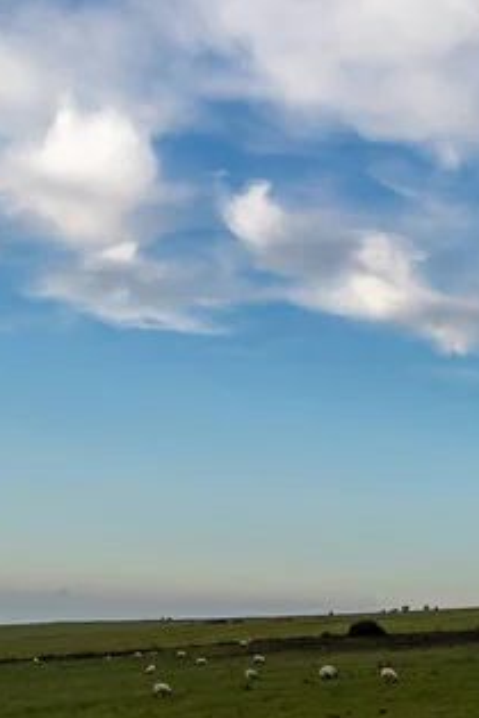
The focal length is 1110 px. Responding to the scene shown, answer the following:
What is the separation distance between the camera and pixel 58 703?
6873 centimetres

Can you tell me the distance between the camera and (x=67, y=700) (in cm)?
6942

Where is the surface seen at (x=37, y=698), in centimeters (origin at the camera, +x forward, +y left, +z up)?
(7192, 1246, -2095)

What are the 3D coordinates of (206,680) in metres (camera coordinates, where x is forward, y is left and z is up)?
(73.81, 2.07, -20.46)

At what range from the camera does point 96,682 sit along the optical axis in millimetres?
78421

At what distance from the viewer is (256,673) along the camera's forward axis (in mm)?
74918

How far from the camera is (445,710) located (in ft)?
173

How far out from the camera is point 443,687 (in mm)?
60581

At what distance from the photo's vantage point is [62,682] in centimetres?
8017

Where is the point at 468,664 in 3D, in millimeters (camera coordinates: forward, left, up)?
(71619, -14371, -19024)

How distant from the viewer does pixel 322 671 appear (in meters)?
71.1

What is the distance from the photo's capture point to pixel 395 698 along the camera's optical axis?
58.1 meters
